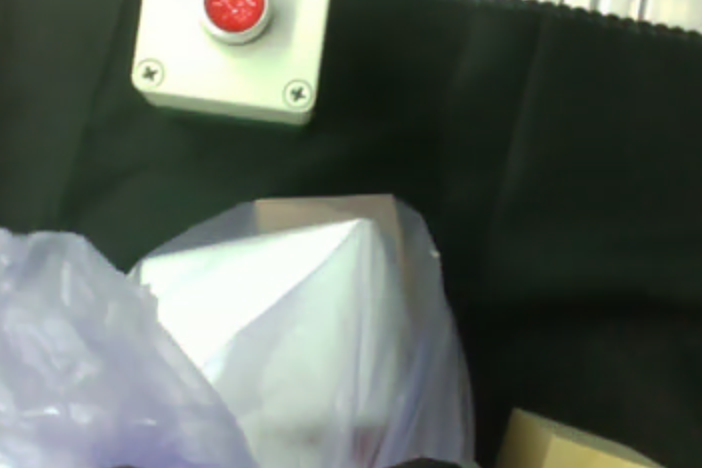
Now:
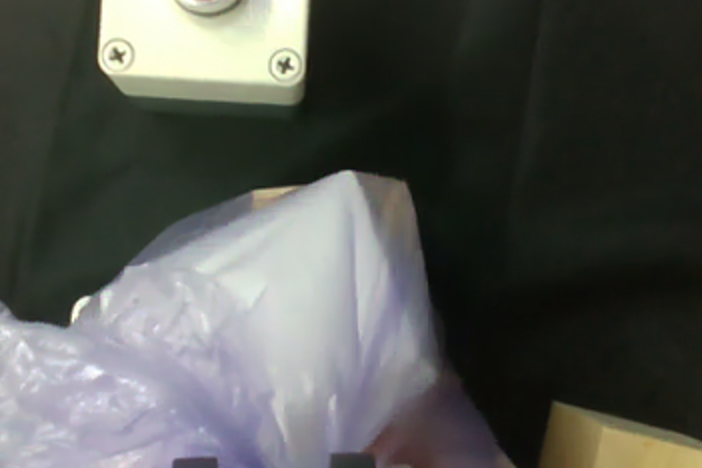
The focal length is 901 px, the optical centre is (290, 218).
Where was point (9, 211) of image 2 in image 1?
[37, 197]
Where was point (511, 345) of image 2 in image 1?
[481, 353]
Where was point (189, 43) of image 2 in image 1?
[213, 67]
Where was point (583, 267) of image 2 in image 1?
[552, 288]
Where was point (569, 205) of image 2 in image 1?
[544, 231]
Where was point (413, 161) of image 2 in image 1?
[404, 179]
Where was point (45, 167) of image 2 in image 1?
[72, 159]
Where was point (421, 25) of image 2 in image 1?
[424, 56]
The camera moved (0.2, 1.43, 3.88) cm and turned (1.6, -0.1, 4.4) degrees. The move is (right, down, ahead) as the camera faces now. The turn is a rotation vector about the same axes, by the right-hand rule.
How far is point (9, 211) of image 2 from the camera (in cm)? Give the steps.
Same point in image 1: (37, 197)
Lens distortion: small
With the camera's turn undone = (37, 197) rotated by (-1.6, 0.1, -4.4) degrees = (39, 242)
Disparity in y = 242 - 211 = 31 px
Pixels from centre = 242 - 218 = 24 px
Depth = (focal length * move down - pixels from centre * move ahead) / disparity = (901 * 1.43 - 24 * 3.88) / 31 = (1288.43 - 93.12) / 31 = 1195.31 / 31 = 38.6 cm
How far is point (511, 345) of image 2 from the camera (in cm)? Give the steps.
Same point in image 1: (481, 353)
Lens distortion: small
With the camera's turn undone = (481, 353) rotated by (-1.6, 0.1, -4.4) degrees = (494, 364)
Disparity in y = 364 - 345 = 19 px
Pixels from centre = 364 - 218 = 146 px
Depth = (focal length * move down - pixels from centre * move ahead) / disparity = (901 * 1.43 - 146 * 3.88) / 19 = (1288.43 - 566.48) / 19 = 721.95 / 19 = 38.0 cm
